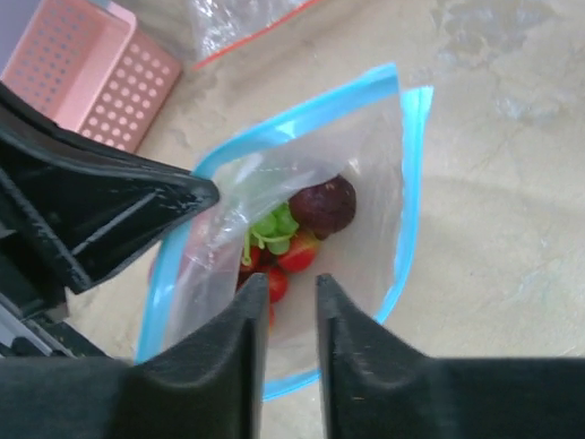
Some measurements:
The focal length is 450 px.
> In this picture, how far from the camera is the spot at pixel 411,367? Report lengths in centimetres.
It's 7.1 centimetres away.
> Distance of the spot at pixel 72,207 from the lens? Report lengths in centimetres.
Maybe 19.6 centimetres.
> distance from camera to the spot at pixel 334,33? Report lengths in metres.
Looks like 0.440 metres.
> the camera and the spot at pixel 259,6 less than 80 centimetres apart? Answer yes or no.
yes
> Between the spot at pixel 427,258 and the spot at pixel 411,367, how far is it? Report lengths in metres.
I get 0.289 metres.
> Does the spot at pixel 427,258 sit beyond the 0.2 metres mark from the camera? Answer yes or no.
yes
